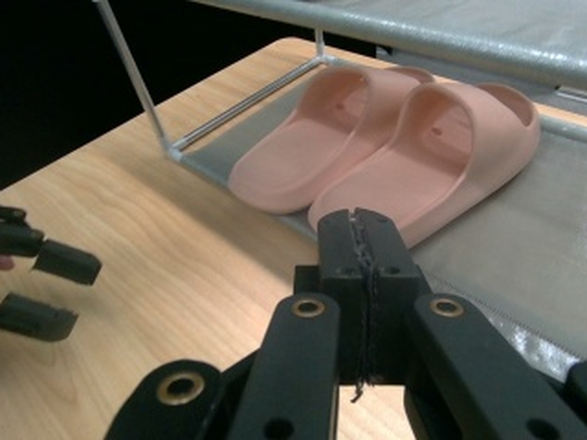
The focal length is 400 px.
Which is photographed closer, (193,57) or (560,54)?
(560,54)

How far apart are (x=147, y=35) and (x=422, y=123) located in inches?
37.30

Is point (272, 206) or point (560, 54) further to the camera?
point (272, 206)

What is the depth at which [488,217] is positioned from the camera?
0.322 meters

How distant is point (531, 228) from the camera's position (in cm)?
30.7

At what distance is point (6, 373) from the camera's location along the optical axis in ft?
0.985

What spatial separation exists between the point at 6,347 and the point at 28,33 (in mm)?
908

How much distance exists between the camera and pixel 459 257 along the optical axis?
0.983 feet

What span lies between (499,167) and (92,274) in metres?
0.327

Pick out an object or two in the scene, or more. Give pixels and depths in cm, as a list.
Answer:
- pink slippers (389, 138): 37.2 cm

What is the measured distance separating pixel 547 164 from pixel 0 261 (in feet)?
1.476

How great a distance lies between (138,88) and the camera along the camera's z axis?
0.399 m

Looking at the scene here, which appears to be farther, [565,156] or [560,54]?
[565,156]

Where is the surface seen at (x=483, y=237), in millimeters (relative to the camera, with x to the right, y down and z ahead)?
(152, 14, 309)

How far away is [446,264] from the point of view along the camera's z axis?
11.70 inches

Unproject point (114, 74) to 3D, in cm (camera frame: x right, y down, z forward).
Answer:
(-48.1, -39.4, 110.3)

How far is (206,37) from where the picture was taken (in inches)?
45.26

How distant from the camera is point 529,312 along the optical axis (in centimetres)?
26.0
